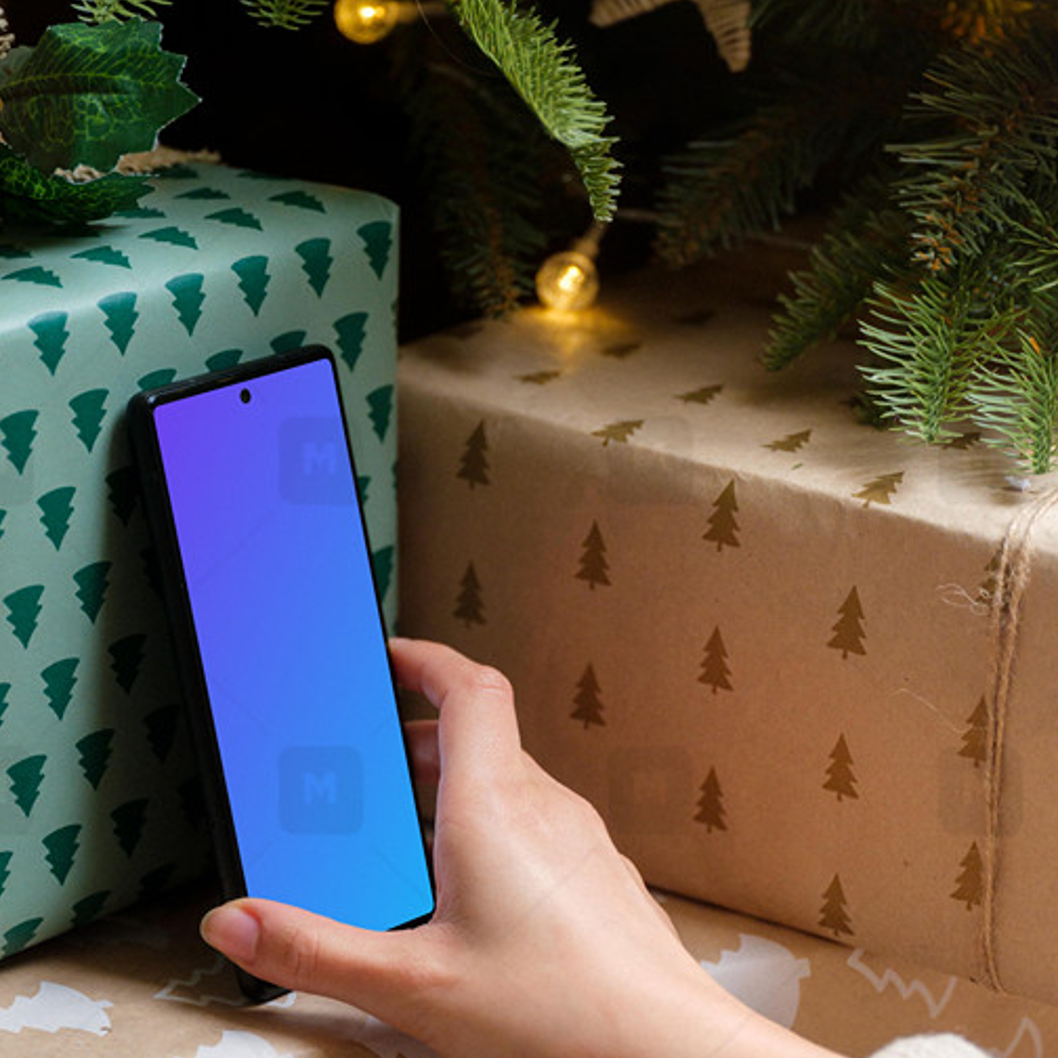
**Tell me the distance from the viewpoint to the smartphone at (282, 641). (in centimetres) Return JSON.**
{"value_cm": 81.0}

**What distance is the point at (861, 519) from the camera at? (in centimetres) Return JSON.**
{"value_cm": 80.5}

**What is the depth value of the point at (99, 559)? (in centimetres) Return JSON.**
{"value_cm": 78.7}

